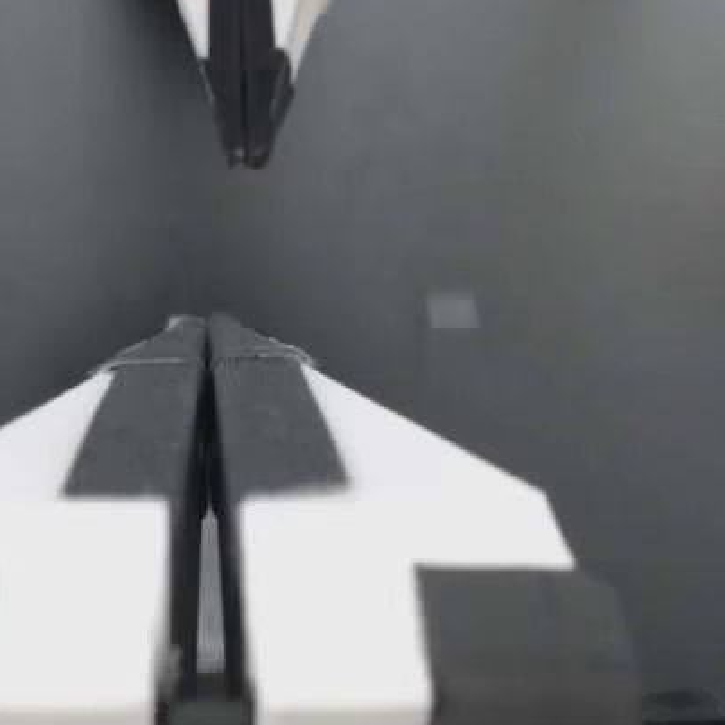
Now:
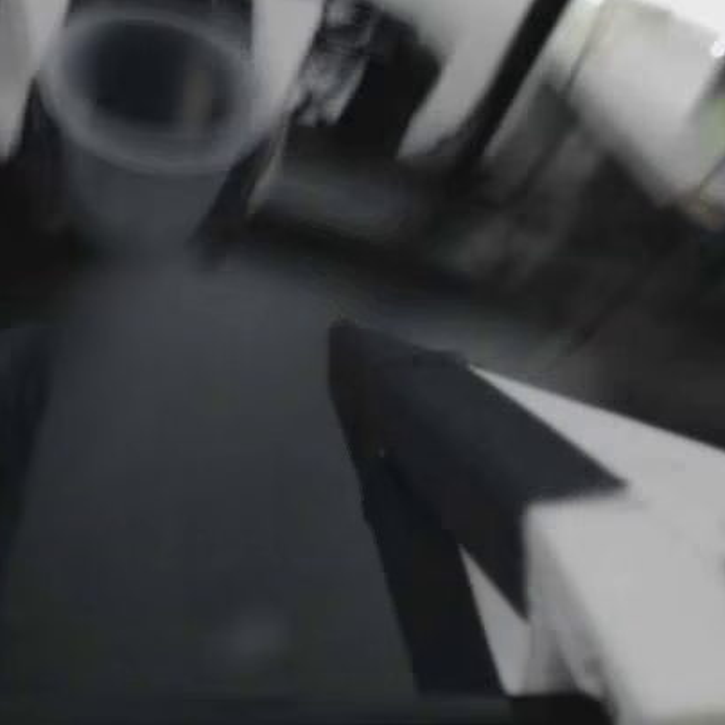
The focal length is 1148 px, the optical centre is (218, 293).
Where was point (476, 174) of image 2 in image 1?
out of view
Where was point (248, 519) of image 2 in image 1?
[449, 200]
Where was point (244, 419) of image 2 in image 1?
[437, 107]
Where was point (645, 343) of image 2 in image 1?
out of view
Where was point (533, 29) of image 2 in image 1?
out of view
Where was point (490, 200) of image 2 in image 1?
out of view
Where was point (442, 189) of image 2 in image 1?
out of view
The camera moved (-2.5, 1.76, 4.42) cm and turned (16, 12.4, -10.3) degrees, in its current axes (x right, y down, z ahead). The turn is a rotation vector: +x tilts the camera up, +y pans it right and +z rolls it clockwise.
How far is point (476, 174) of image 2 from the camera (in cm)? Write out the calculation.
In image 1: out of view, so can't triangulate
Depth ~ 77.5 cm
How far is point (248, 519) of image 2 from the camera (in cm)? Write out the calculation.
In image 1: (449, 200)
Lens distortion: small
Corrected for the turn = (449, 200) rotated by (-16, -12.4, 10.3) degrees = (183, 543)
Disparity in x = 183 - 248 = -65 px
Pixels from centre = 183 - 218 = -35 px
Depth = (focal length * move right - pixels from centre * move ahead) / disparity = (1148 * (-2.5) - (-35) * 4.42) / (-65) = (-2870 - (-154.7)) / (-65) = -2715.3 / (-65) = 41.8 cm
